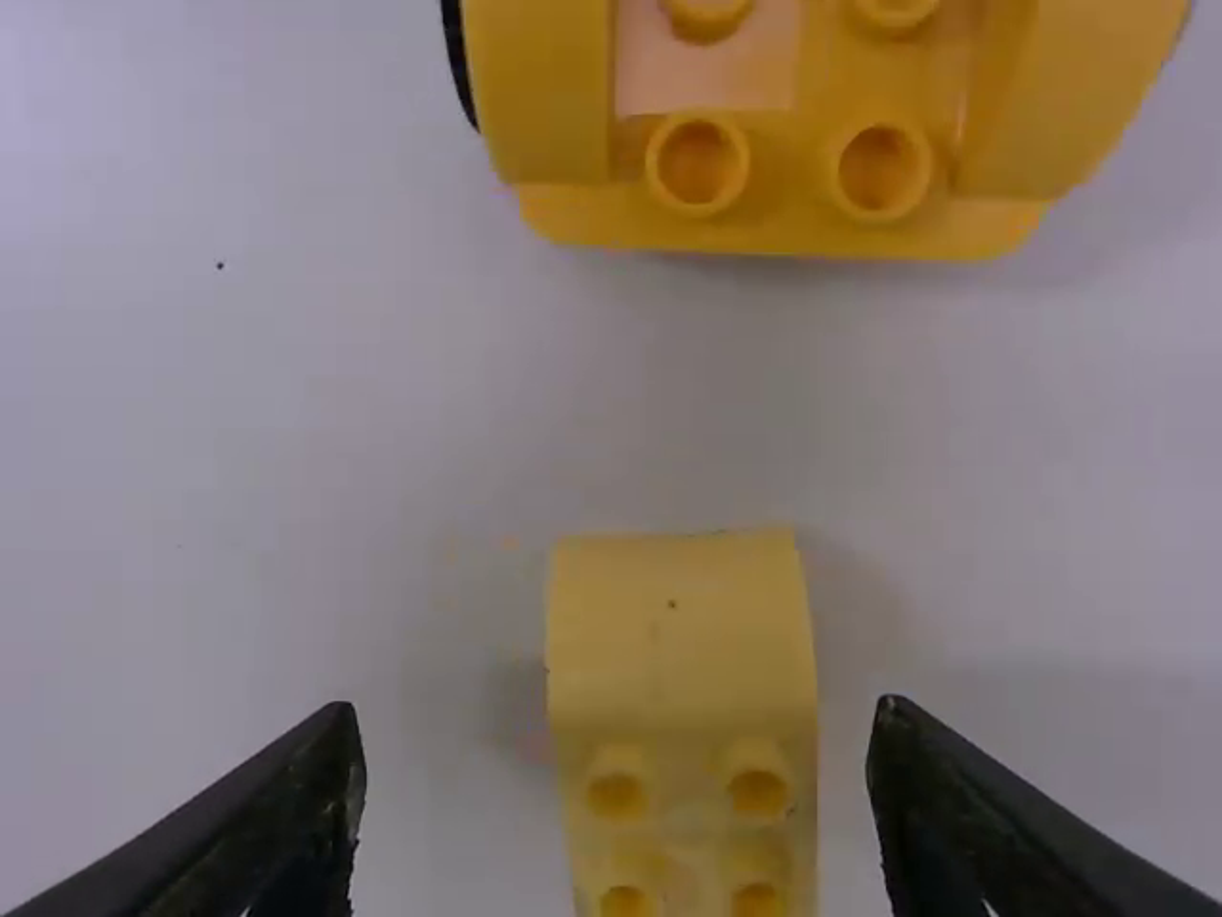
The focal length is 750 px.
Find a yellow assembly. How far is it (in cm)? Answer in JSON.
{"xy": [842, 128], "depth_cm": 6.6}
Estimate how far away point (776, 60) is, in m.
0.065
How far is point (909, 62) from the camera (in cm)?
6.4
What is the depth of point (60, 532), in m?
0.108
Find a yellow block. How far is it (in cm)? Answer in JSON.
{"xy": [680, 650], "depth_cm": 8.4}
